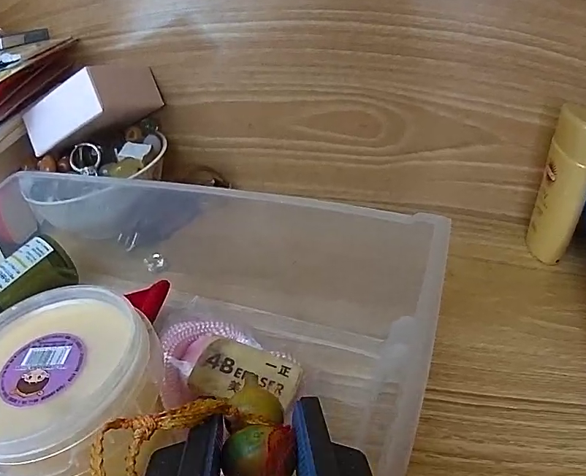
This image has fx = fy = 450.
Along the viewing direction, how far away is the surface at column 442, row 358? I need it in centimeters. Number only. 21.7
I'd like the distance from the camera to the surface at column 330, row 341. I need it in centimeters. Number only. 22.5
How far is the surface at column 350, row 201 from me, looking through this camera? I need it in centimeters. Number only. 33.7
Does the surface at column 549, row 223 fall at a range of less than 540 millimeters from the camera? Yes
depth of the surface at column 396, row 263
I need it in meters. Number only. 0.196
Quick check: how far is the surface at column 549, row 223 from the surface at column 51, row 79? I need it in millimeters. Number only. 362
